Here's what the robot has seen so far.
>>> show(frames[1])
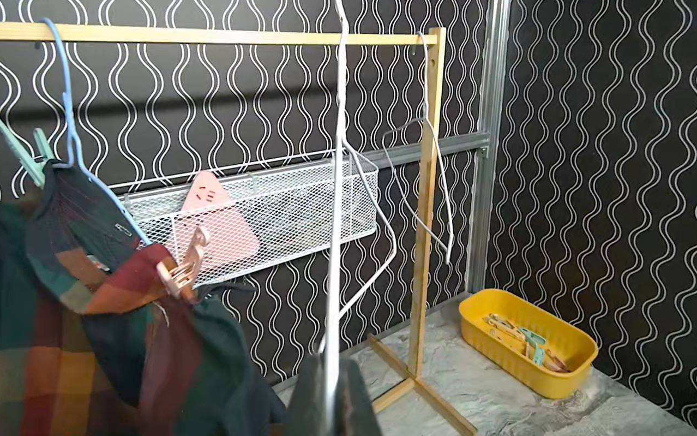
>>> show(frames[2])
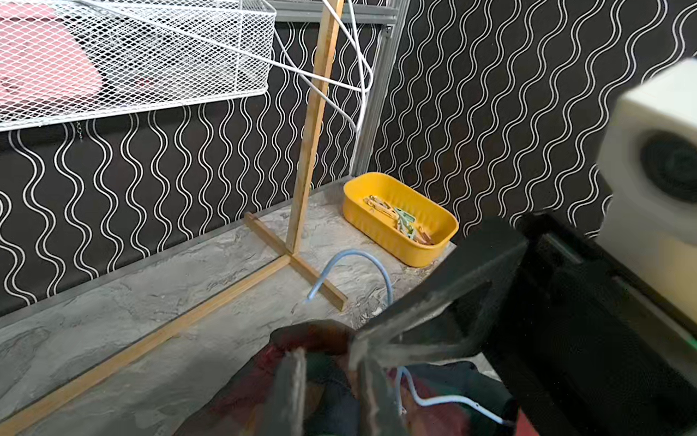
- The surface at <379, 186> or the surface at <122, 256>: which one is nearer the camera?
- Of the surface at <379, 186> and the surface at <122, 256>, the lower depth value goes to the surface at <122, 256>.
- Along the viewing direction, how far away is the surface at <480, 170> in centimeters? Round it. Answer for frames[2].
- By my estimate, the surface at <480, 170> is 81 centimeters from the camera.
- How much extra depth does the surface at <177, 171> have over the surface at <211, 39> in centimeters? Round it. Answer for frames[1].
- The extra depth of the surface at <177, 171> over the surface at <211, 39> is 22 centimeters.
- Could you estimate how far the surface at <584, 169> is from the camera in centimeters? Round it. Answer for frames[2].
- The picture puts the surface at <584, 169> at a depth of 67 centimeters.
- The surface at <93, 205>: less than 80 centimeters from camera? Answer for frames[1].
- Yes
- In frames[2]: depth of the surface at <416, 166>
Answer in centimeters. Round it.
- The z-distance from the camera to the surface at <416, 166> is 93 centimeters.
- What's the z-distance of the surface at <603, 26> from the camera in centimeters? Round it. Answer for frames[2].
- The surface at <603, 26> appears at a camera distance of 58 centimeters.
